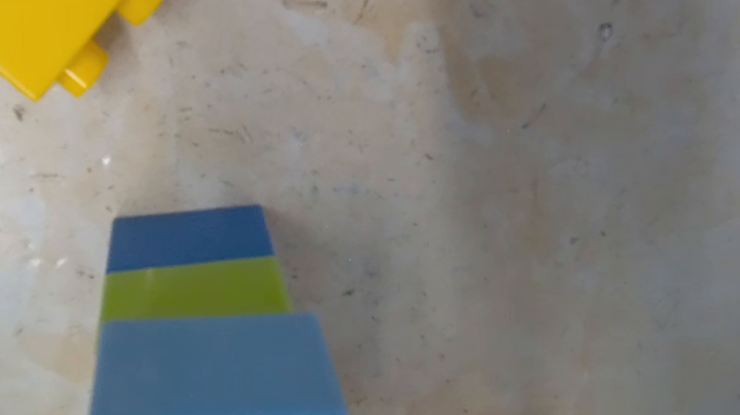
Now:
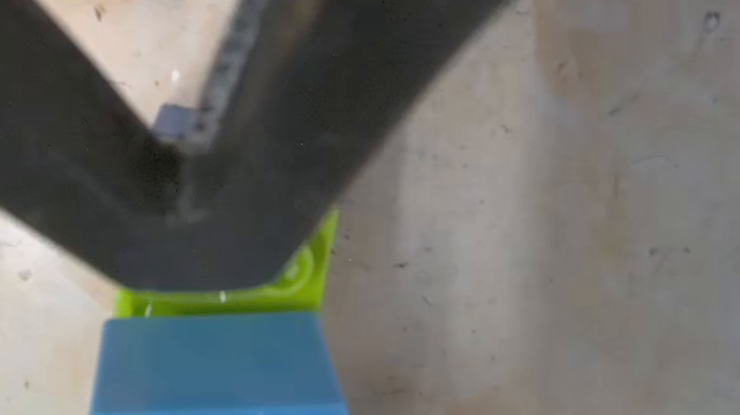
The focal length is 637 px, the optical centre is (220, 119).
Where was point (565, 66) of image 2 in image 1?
[477, 92]
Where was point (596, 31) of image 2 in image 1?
[502, 56]
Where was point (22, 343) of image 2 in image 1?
out of view
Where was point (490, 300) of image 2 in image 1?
[434, 307]
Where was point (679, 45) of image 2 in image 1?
[578, 57]
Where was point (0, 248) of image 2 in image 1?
out of view
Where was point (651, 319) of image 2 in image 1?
[578, 298]
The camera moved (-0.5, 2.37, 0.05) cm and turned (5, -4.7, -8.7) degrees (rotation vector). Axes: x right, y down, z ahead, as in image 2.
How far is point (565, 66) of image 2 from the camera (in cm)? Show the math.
Match in image 1: (477, 92)
Lens distortion: small
Corrected for the turn = (477, 92) rotated by (-5, 4.7, 8.7) degrees = (538, 192)
Disparity in y = 192 - 66 = 126 px
Pixels from centre = 192 - 119 = 73 px
Depth = (focal length * move down - pixels from centre * move ahead) / disparity = (637 * 2.37 - 73 * 0.05) / 126 = (1509.69 - 3.65) / 126 = 1506.04 / 126 = 12.0 cm
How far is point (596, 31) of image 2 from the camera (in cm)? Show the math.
Match in image 1: (502, 56)
Lens distortion: small
Corrected for the turn = (502, 56) rotated by (-5, 4.7, 8.7) degrees = (569, 159)
Disparity in y = 159 - 31 = 128 px
Pixels from centre = 159 - 119 = 40 px
Depth = (focal length * move down - pixels from centre * move ahead) / disparity = (637 * 2.37 - 40 * 0.05) / 128 = (1509.69 - 2) / 128 = 1507.69 / 128 = 11.8 cm
